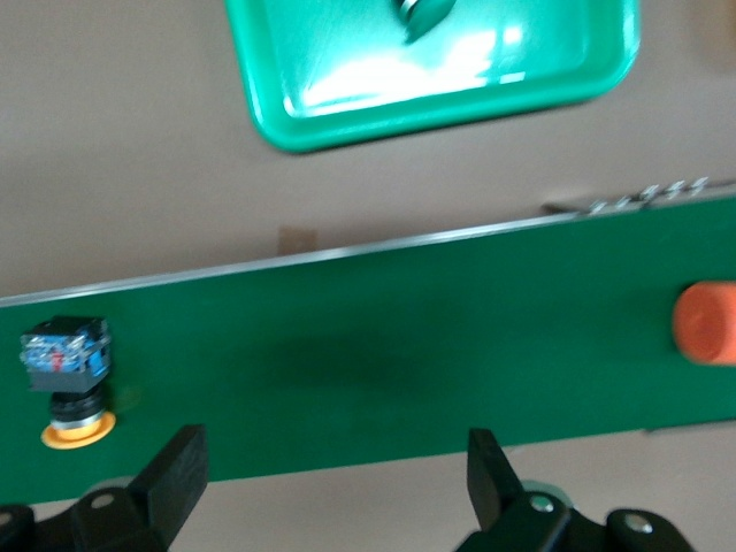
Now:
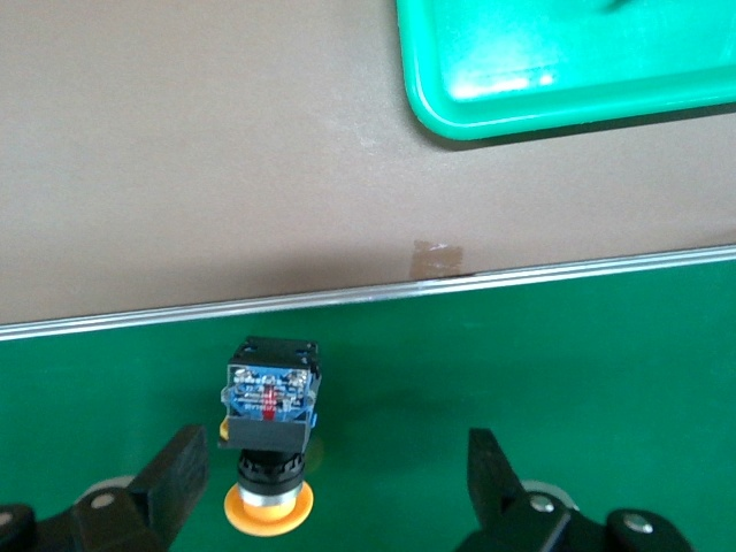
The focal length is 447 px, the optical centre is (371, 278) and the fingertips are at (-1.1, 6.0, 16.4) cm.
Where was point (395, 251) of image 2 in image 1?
[262, 236]
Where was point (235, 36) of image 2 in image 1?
[122, 74]
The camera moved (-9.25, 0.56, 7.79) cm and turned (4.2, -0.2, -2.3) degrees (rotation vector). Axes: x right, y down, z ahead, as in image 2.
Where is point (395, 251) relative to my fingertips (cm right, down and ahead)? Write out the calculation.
In image 1: (262, 236)
Lens distortion: small
With the camera's turn undone = (262, 236) rotated by (-4.2, 0.2, 2.3) degrees = (265, 265)
Shift in x = 265 - 395 = -130 px
Pixels from centre = 265 - 371 = -106 px
Depth = (focal length · move right - pixels from centre · move ahead) / shift = (447 · (-9.25) - (-106) · 7.79) / (-130) = (-4134.75 - (-825.74)) / (-130) = -3309.01 / (-130) = 25.5 cm
Right of the camera = (x - centre x) · depth / focal length = (395 - 371) · 25.5 / 447 = 1.4 cm
Down from the camera = (y - centre y) · depth / focal length = (251 - 278) · 25.5 / 447 = -1.5 cm
Offset = (right, down, depth) - fingertips = (1.4, -1.5, 25.5) - (-1.1, 6.0, 16.4) = (2.5, -7.5, 9.1) cm
Would closing now pinch that exact spot? no
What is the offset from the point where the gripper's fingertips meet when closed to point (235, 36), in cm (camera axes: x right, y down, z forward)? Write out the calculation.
In image 1: (122, 74)
Lens distortion: small
With the camera's turn undone = (122, 74) rotated by (-4.2, 0.2, 2.3) degrees = (139, 103)
Shift in x = 139 - 235 = -96 px
Pixels from centre = 139 - 371 = -232 px
Depth = (focal length · move right - pixels from centre · move ahead) / shift = (447 · (-9.25) - (-232) · 7.79) / (-96) = (-4134.75 - (-1807.28)) / (-96) = -2327.47 / (-96) = 24.2 cm
Right of the camera ≈ -7.5 cm
Down from the camera ≈ -13.3 cm
Offset = (right, down, depth) - fingertips = (-7.5, -13.3, 24.2) - (-1.1, 6.0, 16.4) = (-6.4, -19.3, 7.8) cm
Would closing now pinch that exact spot? no
